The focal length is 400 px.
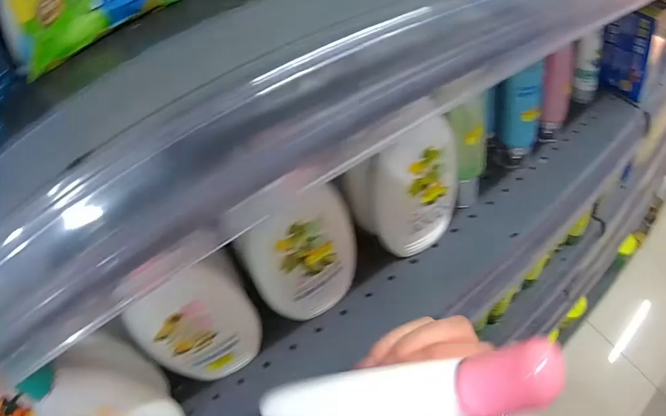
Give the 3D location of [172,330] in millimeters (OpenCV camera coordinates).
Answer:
(-98, 74, 223)

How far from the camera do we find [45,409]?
16.0 cm

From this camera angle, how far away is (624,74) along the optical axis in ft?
1.413

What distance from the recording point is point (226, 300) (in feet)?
0.821

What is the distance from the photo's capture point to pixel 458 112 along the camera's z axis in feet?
0.954

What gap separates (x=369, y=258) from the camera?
32.7 cm

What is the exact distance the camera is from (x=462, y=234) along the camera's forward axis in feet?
1.141

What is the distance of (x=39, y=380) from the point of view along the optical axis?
0.154 metres

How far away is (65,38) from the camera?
0.175 metres

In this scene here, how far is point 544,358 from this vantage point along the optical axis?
0.113 m
